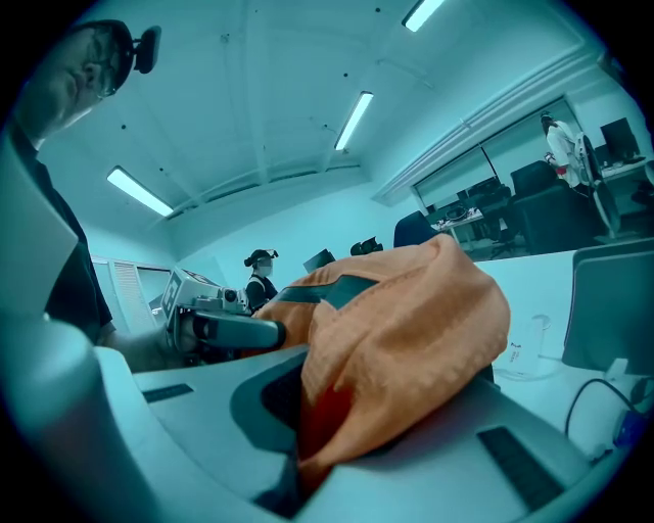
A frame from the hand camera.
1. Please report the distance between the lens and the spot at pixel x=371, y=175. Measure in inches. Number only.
141
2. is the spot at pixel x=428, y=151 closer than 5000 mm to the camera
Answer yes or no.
Yes
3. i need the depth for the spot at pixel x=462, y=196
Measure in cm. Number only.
232
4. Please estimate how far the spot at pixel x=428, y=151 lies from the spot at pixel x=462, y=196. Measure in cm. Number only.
114
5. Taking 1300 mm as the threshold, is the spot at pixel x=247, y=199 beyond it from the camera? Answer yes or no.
Yes
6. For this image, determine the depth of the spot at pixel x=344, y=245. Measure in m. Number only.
3.13
